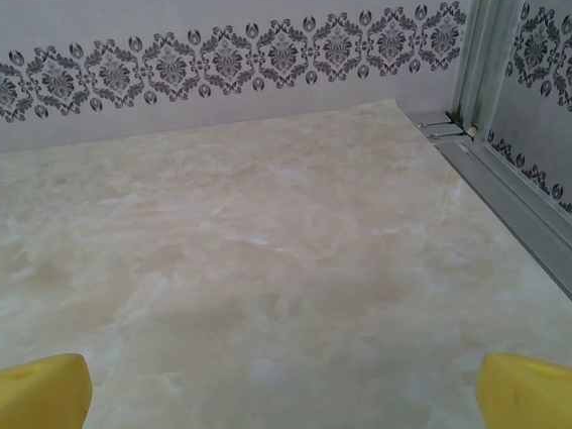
[request] depth from camera for the metal rail at (525, 209)
In millimeters, please. No need to be exact. Tell me briefly.
[reply] Close to 319 millimetres.
[request] Could you figure out which of the point at (464, 149) and the point at (39, 330) is farther away? Answer in a sentence.
[reply] The more distant is the point at (464, 149).
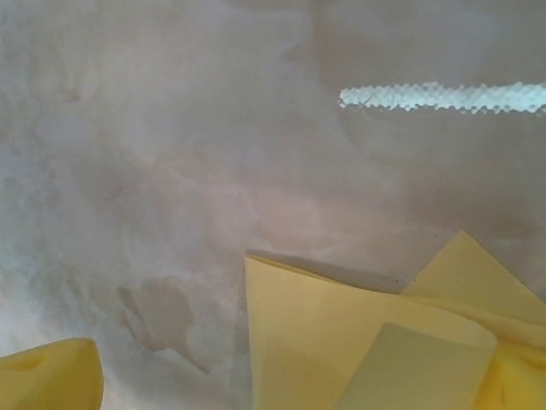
[request] depth from camera for the point at (431, 387)
In millimeters, please. No need to be exact. Tell me briefly.
[reply] Close to 88 millimetres.
[request] Could you figure out which of the paper at (346, 360) and the point at (14, 297) is farther away? Answer in a sentence.
[reply] The more distant is the point at (14, 297).
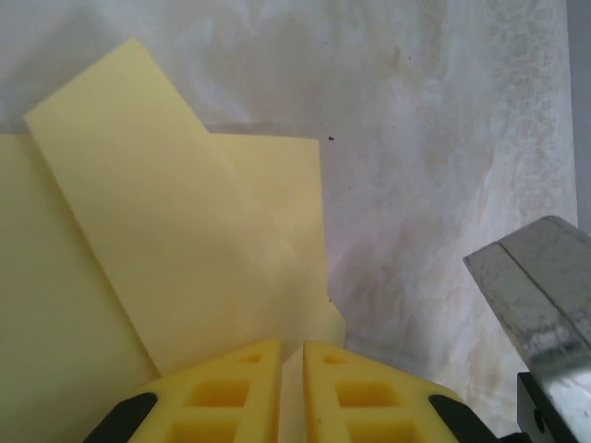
[request] depth from camera for the point at (135, 164)
In millimeters, please. No need to be exact. Tell me briefly.
[reply] Close to 72 millimetres.
[request] Could you figure out which of the point at (484, 229) and the sheet at (138, 231) is farther away? Answer in a sentence.
[reply] The more distant is the point at (484, 229).
